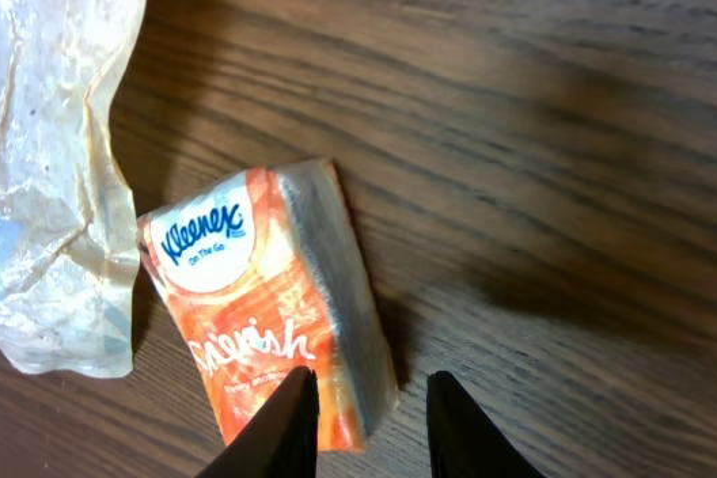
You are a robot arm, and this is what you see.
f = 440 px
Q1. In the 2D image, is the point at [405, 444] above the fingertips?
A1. no

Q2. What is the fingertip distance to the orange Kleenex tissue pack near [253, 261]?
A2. roughly 4.2 cm

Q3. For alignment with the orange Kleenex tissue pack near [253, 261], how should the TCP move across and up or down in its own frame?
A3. 3.1 cm to the left / 2.2 cm up

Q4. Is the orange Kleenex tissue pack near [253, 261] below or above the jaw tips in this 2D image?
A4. above

